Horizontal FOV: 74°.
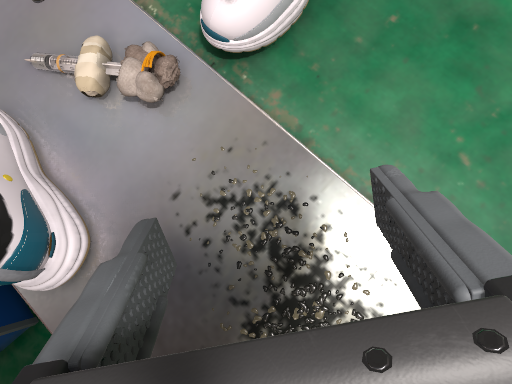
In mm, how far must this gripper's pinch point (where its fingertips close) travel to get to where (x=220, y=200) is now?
153

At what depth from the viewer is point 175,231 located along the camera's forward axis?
0.304 m

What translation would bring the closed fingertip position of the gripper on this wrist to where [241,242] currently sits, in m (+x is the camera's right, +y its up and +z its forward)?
(-0.017, -0.031, 0.141)

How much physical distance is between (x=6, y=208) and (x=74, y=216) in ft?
0.187

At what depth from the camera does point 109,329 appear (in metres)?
0.096

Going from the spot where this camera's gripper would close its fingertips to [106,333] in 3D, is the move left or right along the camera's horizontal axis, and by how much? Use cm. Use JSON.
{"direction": "left", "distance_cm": 4.7}

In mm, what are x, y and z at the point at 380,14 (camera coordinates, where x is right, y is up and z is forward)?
(115, 163, 311)

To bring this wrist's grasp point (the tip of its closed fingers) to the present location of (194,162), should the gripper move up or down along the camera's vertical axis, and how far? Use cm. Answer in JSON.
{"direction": "up", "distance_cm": 4.0}

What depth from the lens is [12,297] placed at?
43.39 inches

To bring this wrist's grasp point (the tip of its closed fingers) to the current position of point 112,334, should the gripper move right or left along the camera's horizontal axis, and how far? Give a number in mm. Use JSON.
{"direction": "left", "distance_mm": 46}

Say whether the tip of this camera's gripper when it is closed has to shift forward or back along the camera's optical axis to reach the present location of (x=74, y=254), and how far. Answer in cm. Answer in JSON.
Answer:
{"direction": "forward", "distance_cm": 13.7}

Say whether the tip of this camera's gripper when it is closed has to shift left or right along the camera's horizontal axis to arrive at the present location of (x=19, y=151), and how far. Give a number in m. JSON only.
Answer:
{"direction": "left", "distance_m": 0.222}

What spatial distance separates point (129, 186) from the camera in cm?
31.6

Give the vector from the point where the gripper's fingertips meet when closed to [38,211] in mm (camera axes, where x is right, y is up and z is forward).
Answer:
(-183, -3, 123)

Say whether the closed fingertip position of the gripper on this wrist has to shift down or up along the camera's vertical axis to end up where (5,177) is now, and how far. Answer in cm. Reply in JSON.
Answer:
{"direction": "up", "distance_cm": 2.4}

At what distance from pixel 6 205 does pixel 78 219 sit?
0.059 metres

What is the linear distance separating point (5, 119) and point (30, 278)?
16.0 cm

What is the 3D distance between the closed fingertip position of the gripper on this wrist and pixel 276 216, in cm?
14.0

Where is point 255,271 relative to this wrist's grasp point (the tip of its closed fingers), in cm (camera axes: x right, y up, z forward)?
(-0.5, -5.5, 13.5)

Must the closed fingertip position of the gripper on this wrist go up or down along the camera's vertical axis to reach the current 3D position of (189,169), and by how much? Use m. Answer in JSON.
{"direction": "up", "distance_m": 0.033}
